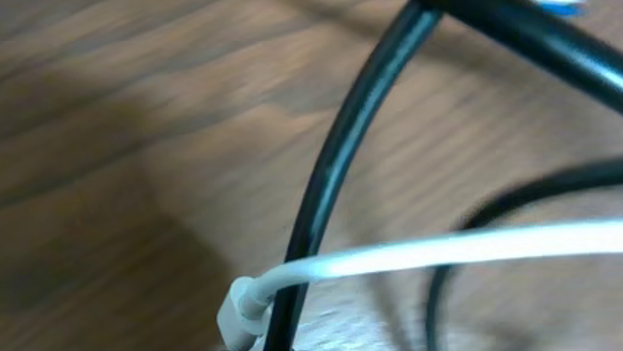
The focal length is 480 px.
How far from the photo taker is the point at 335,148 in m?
0.078

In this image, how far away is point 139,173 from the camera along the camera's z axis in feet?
0.360

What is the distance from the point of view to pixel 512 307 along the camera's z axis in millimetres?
134

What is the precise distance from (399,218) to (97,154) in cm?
7.8

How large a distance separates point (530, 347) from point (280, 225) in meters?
0.079

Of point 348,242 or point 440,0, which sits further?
point 348,242

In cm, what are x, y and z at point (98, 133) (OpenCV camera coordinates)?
(-5.0, -1.0, 10.8)

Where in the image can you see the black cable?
[342,152]

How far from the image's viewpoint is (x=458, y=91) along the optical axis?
0.136 m

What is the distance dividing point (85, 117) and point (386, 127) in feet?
0.247

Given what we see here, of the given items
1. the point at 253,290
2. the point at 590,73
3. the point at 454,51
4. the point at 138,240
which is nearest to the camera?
the point at 590,73

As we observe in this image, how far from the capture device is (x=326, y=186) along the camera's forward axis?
0.079 metres

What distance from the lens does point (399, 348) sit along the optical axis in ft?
0.405

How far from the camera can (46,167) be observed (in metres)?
0.104

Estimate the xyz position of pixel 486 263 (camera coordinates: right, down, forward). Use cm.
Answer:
(4.7, 2.4, 13.3)

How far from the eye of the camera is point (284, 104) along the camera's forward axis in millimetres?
122

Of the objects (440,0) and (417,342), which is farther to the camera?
(417,342)
